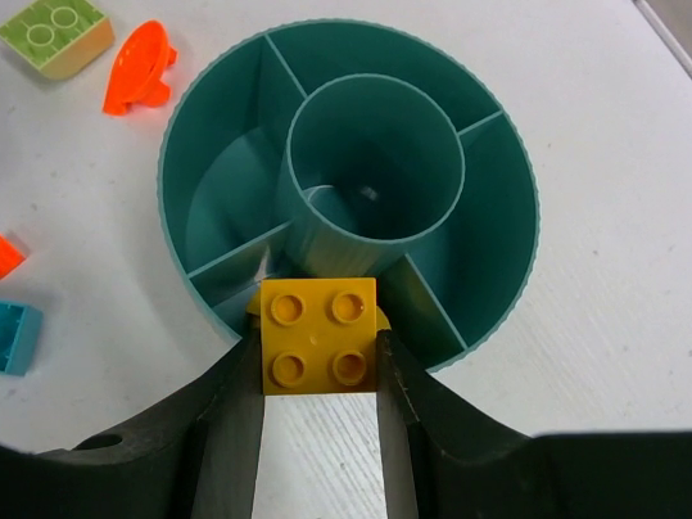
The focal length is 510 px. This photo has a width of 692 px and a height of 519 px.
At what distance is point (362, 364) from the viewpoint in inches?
5.33

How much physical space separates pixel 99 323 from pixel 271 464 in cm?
11.1

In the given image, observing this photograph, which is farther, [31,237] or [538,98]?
[538,98]

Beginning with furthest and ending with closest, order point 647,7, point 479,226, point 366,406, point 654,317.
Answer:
point 647,7 > point 654,317 > point 366,406 > point 479,226

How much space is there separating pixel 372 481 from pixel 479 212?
0.473ft

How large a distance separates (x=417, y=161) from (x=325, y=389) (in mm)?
106

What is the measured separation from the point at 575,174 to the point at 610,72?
9.3 centimetres

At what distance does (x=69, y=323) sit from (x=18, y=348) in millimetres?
28

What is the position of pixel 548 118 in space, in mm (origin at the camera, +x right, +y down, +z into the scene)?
(135, -94, 343)

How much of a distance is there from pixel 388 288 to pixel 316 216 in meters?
0.064

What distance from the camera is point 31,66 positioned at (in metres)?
0.280

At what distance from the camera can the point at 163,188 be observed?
0.600 feet

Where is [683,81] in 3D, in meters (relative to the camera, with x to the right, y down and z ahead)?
(0.250, -0.131, 0.379)

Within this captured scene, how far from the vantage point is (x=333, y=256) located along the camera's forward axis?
0.181 meters

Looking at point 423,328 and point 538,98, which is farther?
point 538,98

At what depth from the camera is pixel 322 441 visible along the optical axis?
255 mm

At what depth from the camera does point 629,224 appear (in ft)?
1.089

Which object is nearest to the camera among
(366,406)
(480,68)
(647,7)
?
(366,406)

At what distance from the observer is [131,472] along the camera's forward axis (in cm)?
5.1

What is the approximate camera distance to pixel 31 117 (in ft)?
0.894

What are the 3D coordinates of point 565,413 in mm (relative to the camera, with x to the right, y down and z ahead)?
(125, 87, 286)

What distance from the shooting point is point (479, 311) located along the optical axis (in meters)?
0.208

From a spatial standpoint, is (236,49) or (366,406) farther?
(366,406)
